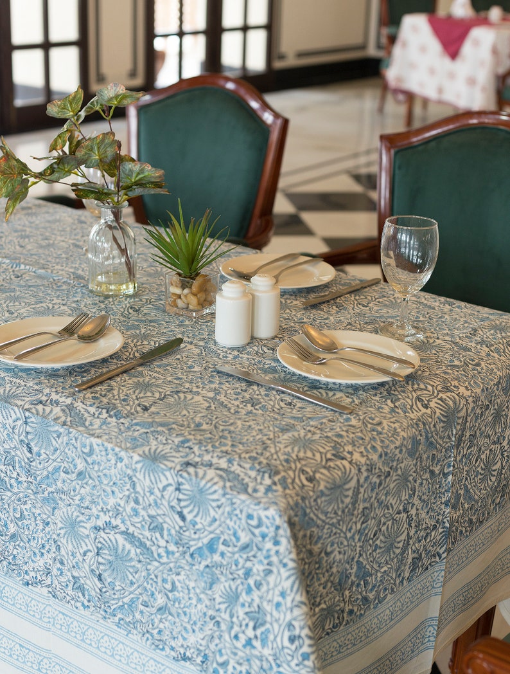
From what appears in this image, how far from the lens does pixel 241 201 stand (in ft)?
7.22

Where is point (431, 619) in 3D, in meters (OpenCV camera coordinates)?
(0.23, 0.36, 1.08)

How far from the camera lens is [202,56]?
23.6 ft

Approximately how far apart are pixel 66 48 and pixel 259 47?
2.41 m

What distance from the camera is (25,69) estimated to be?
5.64 m

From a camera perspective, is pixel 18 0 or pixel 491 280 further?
pixel 18 0

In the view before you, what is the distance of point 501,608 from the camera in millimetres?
1269

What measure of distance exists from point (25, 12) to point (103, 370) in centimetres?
506

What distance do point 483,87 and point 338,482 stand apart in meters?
5.46

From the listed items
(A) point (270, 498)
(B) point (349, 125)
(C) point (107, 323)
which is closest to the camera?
(A) point (270, 498)

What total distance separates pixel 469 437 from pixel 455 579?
0.64 feet

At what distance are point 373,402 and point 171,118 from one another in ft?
4.79

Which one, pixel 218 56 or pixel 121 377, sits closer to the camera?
pixel 121 377

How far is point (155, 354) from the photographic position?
3.64 feet

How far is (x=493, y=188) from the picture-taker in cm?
178

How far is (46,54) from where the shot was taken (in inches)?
225

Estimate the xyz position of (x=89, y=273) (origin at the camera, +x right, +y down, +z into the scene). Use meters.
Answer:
(-0.27, -0.10, 1.36)

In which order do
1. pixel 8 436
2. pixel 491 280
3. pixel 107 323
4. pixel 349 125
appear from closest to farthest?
pixel 8 436
pixel 107 323
pixel 491 280
pixel 349 125

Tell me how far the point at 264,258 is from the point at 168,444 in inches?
27.0

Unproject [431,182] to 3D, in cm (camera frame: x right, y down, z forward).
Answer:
(39, -34, 186)

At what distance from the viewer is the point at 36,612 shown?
99cm

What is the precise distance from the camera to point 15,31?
546cm
